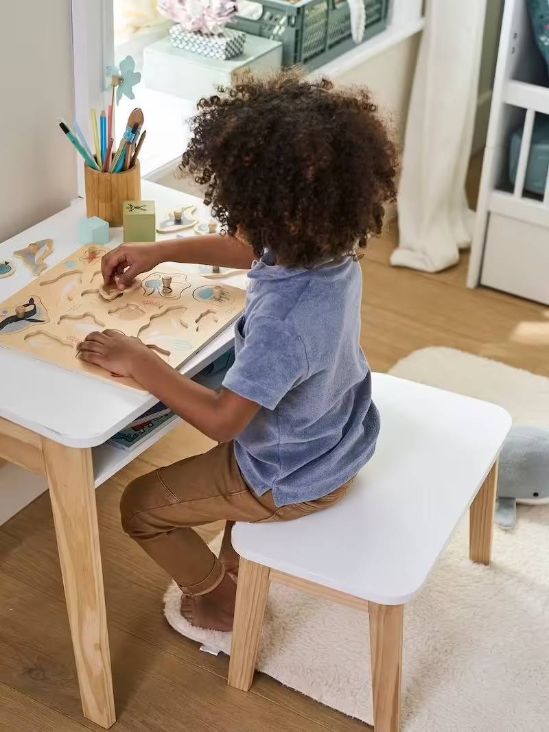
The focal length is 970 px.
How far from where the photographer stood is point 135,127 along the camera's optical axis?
1.59 metres

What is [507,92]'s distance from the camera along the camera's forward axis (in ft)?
7.95

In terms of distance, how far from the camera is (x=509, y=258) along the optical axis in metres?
2.61

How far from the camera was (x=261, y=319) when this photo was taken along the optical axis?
1.20 m

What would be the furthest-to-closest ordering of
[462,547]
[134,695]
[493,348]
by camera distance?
[493,348]
[462,547]
[134,695]

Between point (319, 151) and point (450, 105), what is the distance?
1621 mm

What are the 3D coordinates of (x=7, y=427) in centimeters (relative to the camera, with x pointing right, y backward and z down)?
(-35, -126, 8)

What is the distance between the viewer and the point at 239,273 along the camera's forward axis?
4.97 feet

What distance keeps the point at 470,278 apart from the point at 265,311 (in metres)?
1.56

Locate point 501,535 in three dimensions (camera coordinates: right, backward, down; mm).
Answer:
(438, -1869, 327)

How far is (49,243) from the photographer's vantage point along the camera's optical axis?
1562 millimetres

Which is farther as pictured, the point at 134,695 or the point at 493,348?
the point at 493,348

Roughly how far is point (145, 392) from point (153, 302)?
0.72 ft

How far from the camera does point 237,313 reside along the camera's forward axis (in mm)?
1410

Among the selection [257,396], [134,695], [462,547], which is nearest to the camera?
[257,396]

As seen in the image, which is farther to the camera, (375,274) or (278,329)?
(375,274)

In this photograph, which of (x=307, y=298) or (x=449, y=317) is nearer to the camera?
(x=307, y=298)

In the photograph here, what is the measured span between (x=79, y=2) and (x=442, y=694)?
50.3 inches

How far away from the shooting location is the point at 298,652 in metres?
1.62

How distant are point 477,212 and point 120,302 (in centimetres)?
143

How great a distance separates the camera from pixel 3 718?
1500mm

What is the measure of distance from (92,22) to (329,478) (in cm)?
88

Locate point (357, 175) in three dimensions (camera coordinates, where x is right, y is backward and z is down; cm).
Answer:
(10, -116, -23)
